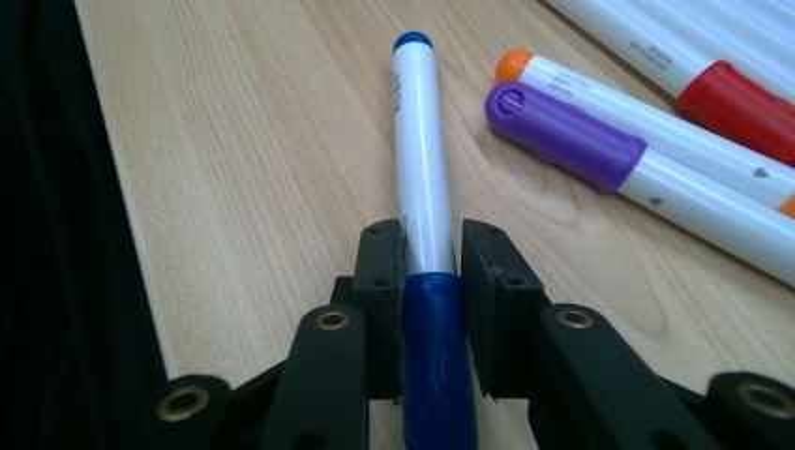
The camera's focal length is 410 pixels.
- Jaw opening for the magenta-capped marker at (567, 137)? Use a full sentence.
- The magenta-capped marker at (567, 137) is roughly 17 mm across.
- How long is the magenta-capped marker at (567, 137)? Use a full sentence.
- Taking its longest dimension, the magenta-capped marker at (567, 137) measures about 45 mm.
